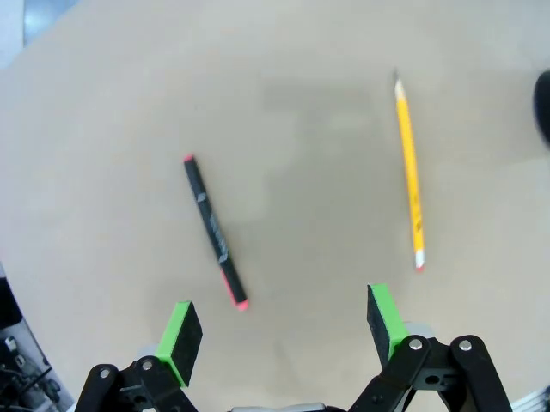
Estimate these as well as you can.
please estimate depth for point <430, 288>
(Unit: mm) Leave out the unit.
249
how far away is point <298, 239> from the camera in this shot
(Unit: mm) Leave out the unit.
253
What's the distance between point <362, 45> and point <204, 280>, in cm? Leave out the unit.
23.9
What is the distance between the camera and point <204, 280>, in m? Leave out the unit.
0.270
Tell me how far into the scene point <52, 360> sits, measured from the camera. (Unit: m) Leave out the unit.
0.330
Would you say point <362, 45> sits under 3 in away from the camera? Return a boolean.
False
